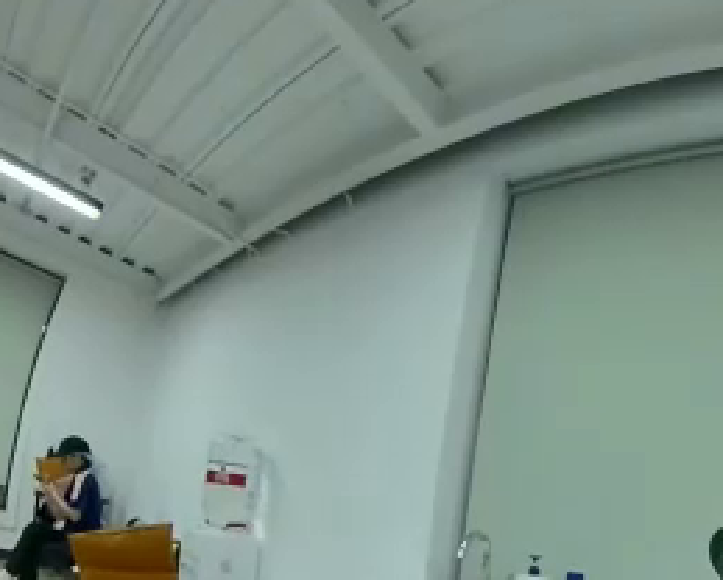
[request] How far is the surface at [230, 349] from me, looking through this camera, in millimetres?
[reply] About 2910 mm from the camera.
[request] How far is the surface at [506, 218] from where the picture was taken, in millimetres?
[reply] Approximately 1822 mm.
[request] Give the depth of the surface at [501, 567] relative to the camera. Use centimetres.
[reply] Somewhere near 110.3 cm.
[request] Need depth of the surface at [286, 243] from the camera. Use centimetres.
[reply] About 299.6 cm from the camera.
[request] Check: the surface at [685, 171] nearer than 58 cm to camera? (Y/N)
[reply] N
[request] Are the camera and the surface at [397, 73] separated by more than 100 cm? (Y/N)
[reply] Y
